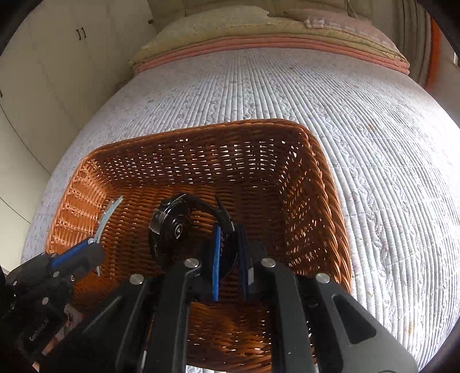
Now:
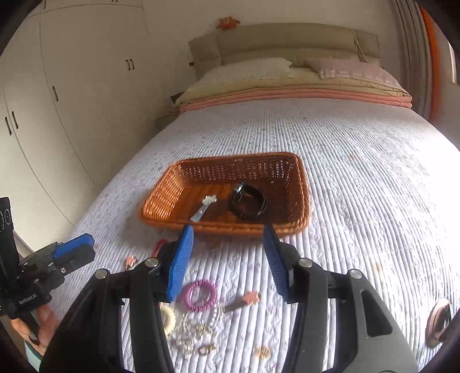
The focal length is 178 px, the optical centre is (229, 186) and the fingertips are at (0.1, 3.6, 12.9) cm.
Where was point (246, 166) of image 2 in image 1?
[198, 151]
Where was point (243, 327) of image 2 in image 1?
out of view
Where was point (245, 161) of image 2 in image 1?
[197, 142]
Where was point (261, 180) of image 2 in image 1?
[231, 176]
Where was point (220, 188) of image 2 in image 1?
[154, 198]
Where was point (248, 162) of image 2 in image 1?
[202, 143]
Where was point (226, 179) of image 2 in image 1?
[163, 179]
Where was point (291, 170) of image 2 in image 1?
[292, 158]
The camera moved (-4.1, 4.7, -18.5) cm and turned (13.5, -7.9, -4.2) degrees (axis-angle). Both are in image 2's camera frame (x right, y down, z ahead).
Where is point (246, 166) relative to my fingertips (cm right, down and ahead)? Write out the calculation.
In image 1: (198, 151)
Lens distortion: small
Corrected for the turn = (198, 151) rotated by (-13.5, 7.9, 4.2) degrees = (224, 192)
Disparity in y = 192 − 166 = 26 px
Pixels from centre = 192 − 186 = 6 px
Depth = (focal length × move down − pixels from centre × move ahead) ÷ disparity = (178 × 4.7 − 6 × (-18.5)) ÷ 26 = (836.6 − (-111)) ÷ 26 = 947.6 ÷ 26 = 36.4 cm
Right of the camera = (x − centre x) × depth ÷ focal length = (246 − 229) × 36.4 ÷ 178 = 3.5 cm
Down from the camera = (y − centre y) × depth ÷ focal length = (166 − 186) × 36.4 ÷ 178 = -4.1 cm
From the fingertips = (right, down, depth) − fingertips = (3.5, -4.1, 36.4) − (0.1, 3.6, 12.9) = (3.4, -7.7, 23.5) cm
Would the fingertips close on that exact spot? no
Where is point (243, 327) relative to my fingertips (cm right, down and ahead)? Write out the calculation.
In image 1: out of view, so can't triangulate
Depth ≈ 17.3 cm
Right of the camera ≈ 1.8 cm
Down from the camera ≈ 18.0 cm
From the fingertips = (right, down, depth) − fingertips = (1.8, 18.0, 17.3) − (0.1, 3.6, 12.9) = (1.7, 14.4, 4.4) cm
Would the fingertips close on that exact spot? no
